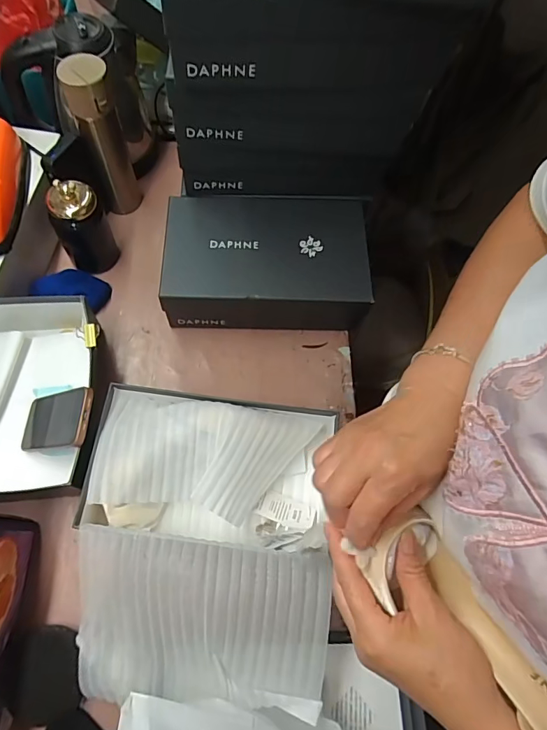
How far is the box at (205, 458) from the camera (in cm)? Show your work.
Opposite edges: (87, 478), (322, 506)
Actual span: about 30.6 cm
Span in the image = sqrt((322 - 87)^2 + (506 - 478)^2) = 237 px
Focal length: about 440 px
Distance from the camera = focal length * actual span / span in the image = 440 * 30.6 / 237 = 56.8 cm
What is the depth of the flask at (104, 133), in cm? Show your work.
Opposite edges: (75, 54), (120, 214)
Actual span: about 25.7 cm
Span in the image = sqrt((120 - 75)^2 + (214 - 54)^2) = 166 px
Distance from the camera = focal length * actual span / span in the image = 440 * 25.7 / 166 = 68.1 cm
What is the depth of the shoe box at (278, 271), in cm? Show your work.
Opposite edges: (161, 262), (370, 266)
Actual span: about 32.3 cm
Span in the image = sqrt((370 - 161)^2 + (266 - 262)^2) = 209 px
Distance from the camera = focal length * actual span / span in the image = 440 * 32.3 / 209 = 68.0 cm
